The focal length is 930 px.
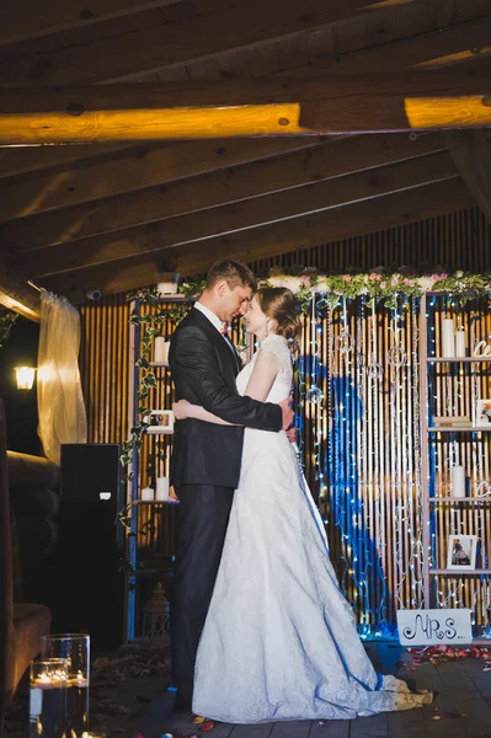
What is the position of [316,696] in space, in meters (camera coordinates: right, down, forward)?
(0.29, 1.33, 3.78)

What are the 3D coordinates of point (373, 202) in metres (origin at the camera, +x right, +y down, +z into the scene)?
(1.08, -1.41, 7.89)

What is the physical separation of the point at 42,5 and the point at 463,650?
4.76 metres

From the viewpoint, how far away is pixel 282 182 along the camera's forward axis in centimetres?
683

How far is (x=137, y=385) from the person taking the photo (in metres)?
7.37

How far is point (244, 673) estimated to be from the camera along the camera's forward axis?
147 inches

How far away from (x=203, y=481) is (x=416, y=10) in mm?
3086

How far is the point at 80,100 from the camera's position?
459 centimetres

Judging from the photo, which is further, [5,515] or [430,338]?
[430,338]

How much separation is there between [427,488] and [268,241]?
252cm

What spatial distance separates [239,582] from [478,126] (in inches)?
97.9

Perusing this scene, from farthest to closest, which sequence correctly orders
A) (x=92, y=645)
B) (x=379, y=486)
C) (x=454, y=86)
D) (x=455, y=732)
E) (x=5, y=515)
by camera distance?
(x=379, y=486) → (x=92, y=645) → (x=454, y=86) → (x=455, y=732) → (x=5, y=515)

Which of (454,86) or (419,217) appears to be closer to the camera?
(454,86)

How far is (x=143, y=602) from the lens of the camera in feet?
25.0

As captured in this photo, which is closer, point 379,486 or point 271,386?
point 271,386

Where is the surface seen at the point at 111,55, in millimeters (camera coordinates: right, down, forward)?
(-698, -1631, 4859)

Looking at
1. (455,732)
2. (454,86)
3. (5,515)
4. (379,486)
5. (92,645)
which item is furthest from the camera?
(379,486)

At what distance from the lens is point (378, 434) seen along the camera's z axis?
7.77m

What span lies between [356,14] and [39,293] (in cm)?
359

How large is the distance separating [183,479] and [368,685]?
1190mm

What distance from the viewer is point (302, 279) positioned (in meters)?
7.37

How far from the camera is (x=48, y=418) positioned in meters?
7.20

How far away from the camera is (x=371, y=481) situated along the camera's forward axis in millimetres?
7672
